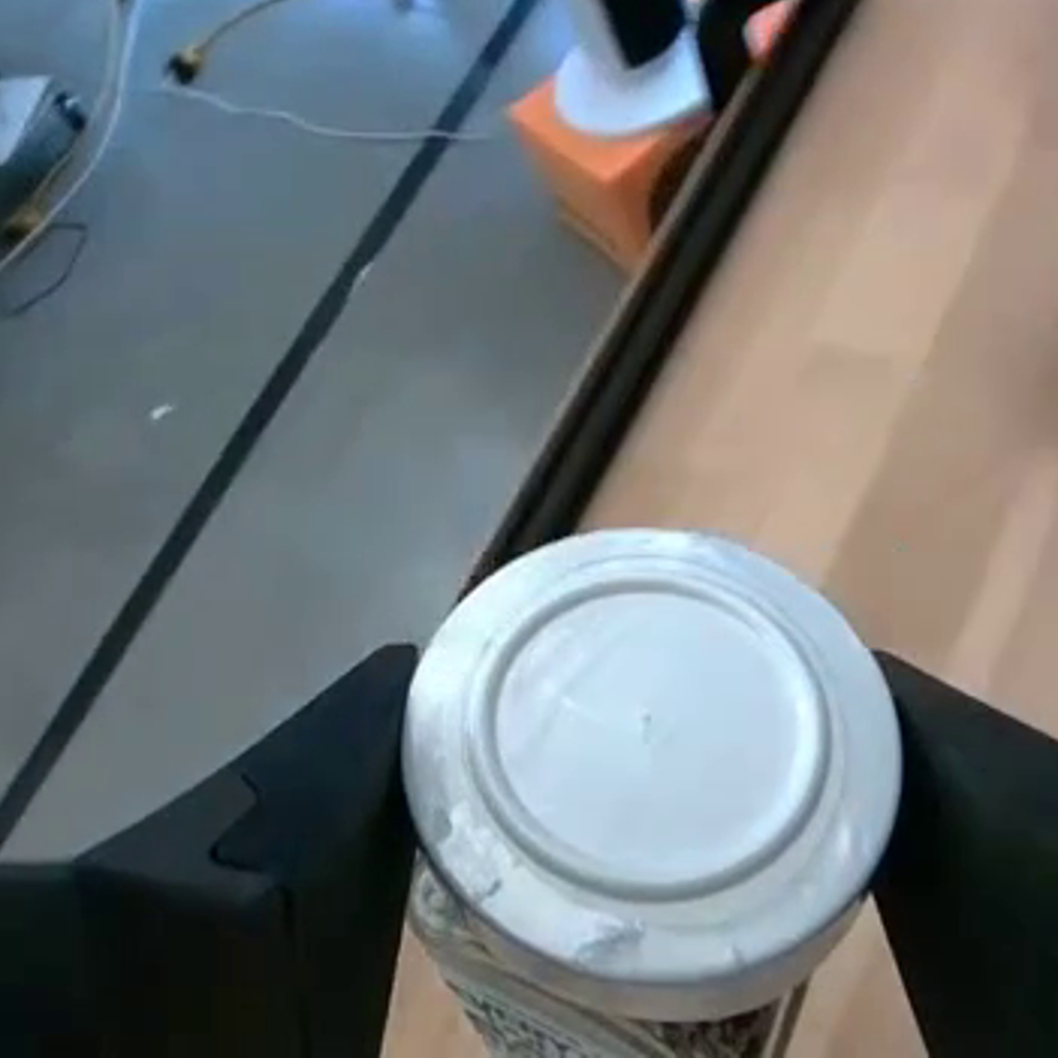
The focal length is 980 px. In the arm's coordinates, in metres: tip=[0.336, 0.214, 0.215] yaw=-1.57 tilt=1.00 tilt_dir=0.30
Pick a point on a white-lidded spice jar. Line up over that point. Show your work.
White-lidded spice jar: at (652, 764)
Going straight down, the gripper lands at: (605, 696)
Error right in the picture ≈ 0.010 m
Error up in the picture ≈ -0.015 m
Picture right, in the arm's axes = (cos(yaw), sin(yaw)) = (cos(-1.57), sin(-1.57)) = (0.001, -1.000)
Picture up, in the arm's axes = (-sin(yaw), cos(yaw)) = (1.000, 0.001)
Move = error right · picture right + error up · picture up = 0.010 · (0.001, -1.000) + (-0.015) · (1.000, 0.001) = (-0.015, -0.010) m
Target = tip + move = (0.336, 0.214) + (-0.015, -0.010) = (0.321, 0.204) m
Distance to move = √((-0.015)² + (-0.010)²) = 0.018 m
Lined up before moving (within 0.02 m)? 0.018 < 0.02, so yes
